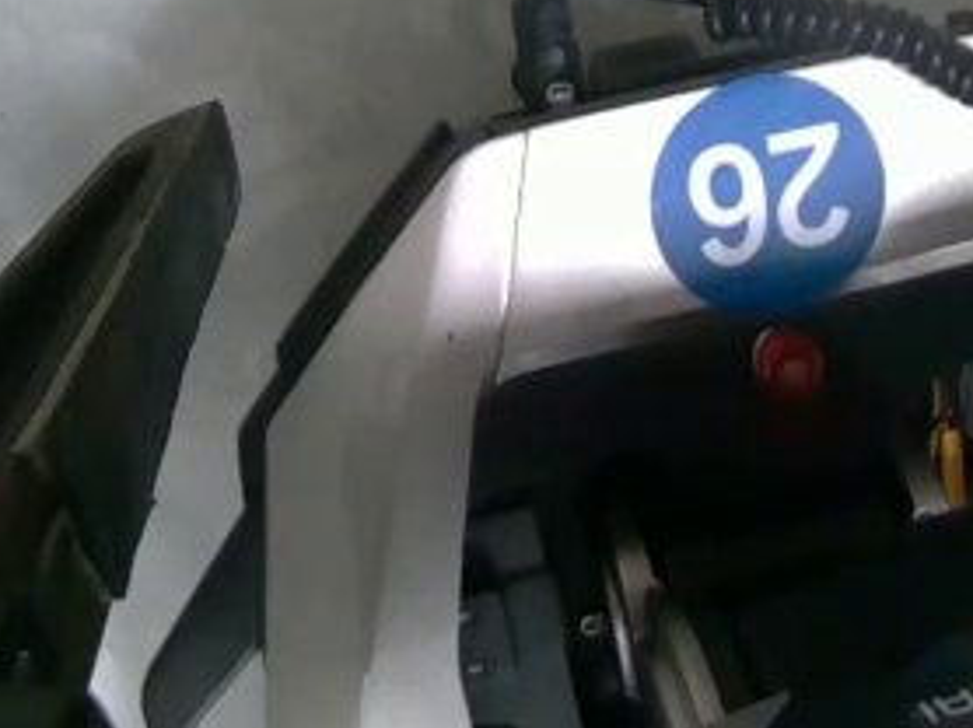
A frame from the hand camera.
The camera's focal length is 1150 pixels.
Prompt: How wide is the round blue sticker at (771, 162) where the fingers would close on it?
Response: It's about 9.7 centimeters across.

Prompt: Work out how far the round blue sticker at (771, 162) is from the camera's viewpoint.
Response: Approximately 45.6 centimeters.

